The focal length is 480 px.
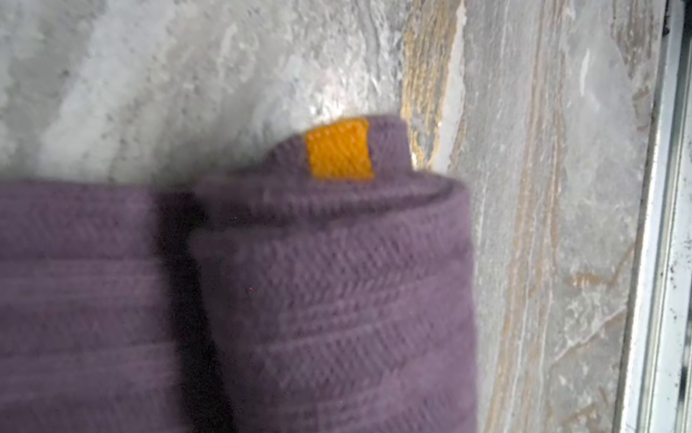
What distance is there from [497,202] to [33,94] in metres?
0.098

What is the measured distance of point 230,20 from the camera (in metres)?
0.091

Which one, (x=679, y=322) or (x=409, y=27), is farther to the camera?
(x=679, y=322)

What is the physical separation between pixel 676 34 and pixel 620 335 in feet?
0.350

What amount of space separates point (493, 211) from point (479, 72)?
3.3 cm

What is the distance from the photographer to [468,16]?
0.118 m

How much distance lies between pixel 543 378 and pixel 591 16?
4.11 inches

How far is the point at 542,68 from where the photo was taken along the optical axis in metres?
0.132

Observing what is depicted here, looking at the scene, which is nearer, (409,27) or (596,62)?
(409,27)

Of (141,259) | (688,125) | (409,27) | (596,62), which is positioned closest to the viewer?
(141,259)

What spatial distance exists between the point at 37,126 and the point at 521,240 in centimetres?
10.9

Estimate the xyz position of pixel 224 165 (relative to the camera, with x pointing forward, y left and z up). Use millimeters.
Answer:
(91, 21, 9)

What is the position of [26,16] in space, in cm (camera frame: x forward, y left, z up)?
(7.7, 4.5, 2.7)

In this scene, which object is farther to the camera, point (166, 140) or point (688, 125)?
point (688, 125)

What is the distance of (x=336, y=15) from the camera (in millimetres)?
101

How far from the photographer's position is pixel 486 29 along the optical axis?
12.1cm

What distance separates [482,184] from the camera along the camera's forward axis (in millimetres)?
122

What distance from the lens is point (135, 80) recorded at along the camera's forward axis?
0.084m

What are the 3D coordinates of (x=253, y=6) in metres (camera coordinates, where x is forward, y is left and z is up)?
(0.093, 0.016, 0.036)

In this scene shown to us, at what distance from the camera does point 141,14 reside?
0.277 ft

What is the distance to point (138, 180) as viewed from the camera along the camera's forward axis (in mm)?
85

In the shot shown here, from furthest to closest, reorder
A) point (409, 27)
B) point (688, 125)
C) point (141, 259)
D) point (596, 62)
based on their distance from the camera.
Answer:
point (688, 125) > point (596, 62) > point (409, 27) > point (141, 259)

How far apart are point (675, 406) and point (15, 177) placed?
0.216 metres
